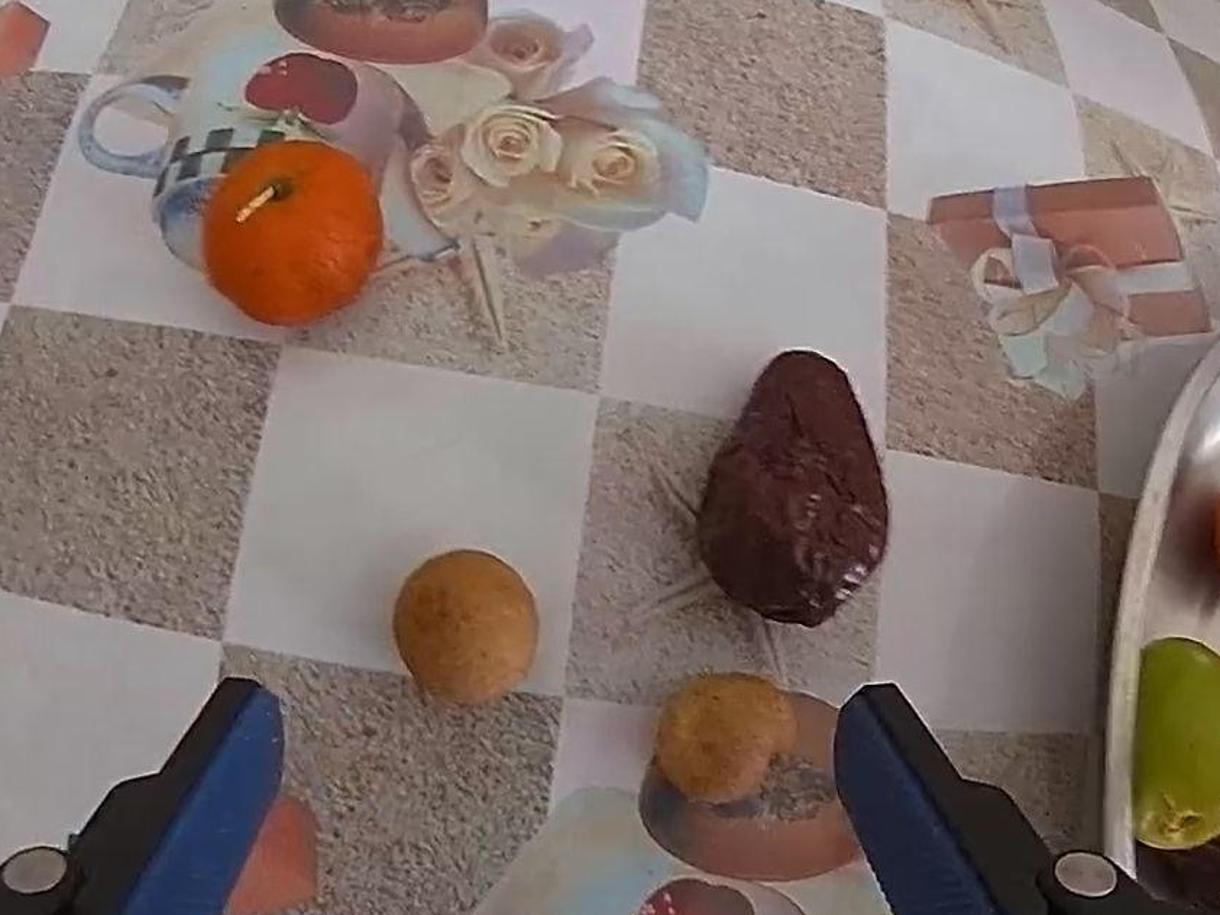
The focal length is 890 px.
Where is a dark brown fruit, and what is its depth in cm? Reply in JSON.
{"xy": [796, 500], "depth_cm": 15.0}
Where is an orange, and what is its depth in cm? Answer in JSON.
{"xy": [290, 225], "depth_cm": 15.3}
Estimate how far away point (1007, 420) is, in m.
0.197
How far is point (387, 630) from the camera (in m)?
0.165
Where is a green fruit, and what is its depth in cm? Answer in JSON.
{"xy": [1190, 747], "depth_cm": 14.7}
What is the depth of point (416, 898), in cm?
15.2
